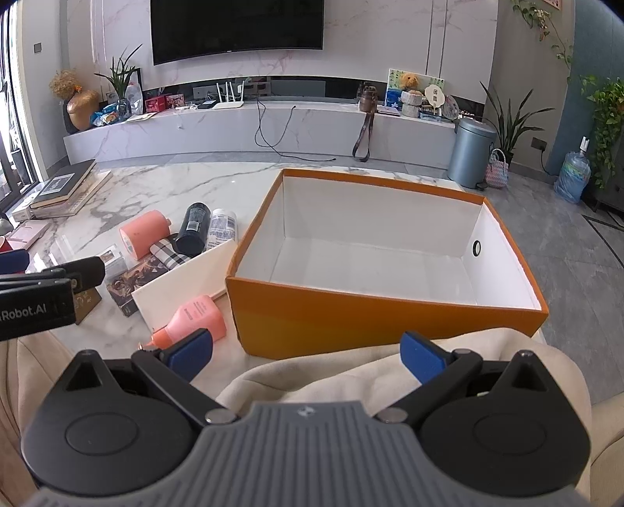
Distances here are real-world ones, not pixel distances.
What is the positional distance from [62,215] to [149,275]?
17.11 inches

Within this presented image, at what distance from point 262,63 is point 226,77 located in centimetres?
28.5

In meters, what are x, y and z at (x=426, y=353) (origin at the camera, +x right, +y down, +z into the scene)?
(0.048, 0.037, 0.107)

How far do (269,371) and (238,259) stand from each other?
9.8cm

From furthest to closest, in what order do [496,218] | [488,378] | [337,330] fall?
1. [496,218]
2. [337,330]
3. [488,378]

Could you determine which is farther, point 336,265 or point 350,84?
point 350,84

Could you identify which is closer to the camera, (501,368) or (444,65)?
(501,368)

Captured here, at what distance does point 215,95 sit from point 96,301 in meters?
1.932

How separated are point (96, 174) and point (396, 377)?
0.856m

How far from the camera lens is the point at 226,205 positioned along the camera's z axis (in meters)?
0.534

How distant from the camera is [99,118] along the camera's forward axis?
1.707 metres

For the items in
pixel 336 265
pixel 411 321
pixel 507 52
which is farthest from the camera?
pixel 507 52

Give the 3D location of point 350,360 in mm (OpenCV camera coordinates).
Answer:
(33, 74, 214)

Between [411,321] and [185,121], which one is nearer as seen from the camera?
[411,321]

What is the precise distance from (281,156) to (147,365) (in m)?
1.831

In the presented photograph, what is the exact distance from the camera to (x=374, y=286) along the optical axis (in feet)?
1.256

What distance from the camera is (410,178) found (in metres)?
0.649

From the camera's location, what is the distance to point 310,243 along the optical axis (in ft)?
1.460

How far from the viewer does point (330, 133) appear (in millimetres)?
1699

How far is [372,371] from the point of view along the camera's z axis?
0.186 metres

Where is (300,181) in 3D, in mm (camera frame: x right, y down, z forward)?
(-9, -110, 387)

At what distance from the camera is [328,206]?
0.408m

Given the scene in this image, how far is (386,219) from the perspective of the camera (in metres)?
0.410
